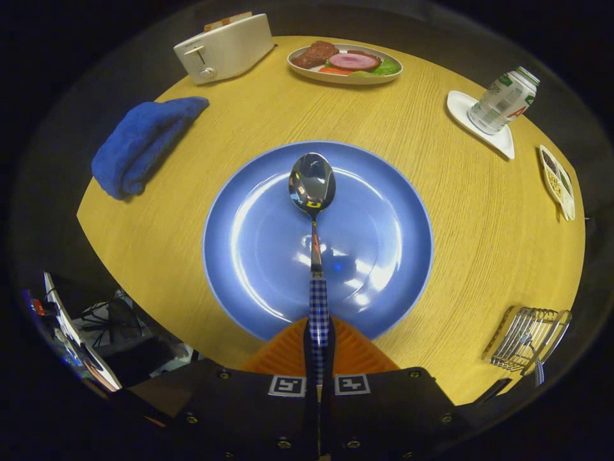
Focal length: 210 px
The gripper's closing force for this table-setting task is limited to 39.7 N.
Operator: Looking at this photo, what's the depth of the spot at 349,207 (inches)? Roughly is fine. Say it as you would aloud.
Robot: Eight inches
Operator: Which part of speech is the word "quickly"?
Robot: An adverb
Operator: Who is nearer to the camera, the spot at 181,247 or the blue plate at 393,256?
Robot: The blue plate at 393,256
Operator: What's the depth to the spot at 258,205 (inches)? Roughly is fine. Say it as you would aloud.
Robot: Eight inches
Operator: Is it the case that the spot at 171,263 lies farther from the camera than the spot at 343,297? (Y/N)
Robot: Y
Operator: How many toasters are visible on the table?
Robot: One toaster
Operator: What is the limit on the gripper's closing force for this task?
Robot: The gripper's closing force is limited to 39.7 N.
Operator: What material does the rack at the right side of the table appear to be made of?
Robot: The rack appears to be made of metal wire.
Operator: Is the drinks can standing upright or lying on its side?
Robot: The drinks can is standing upright.
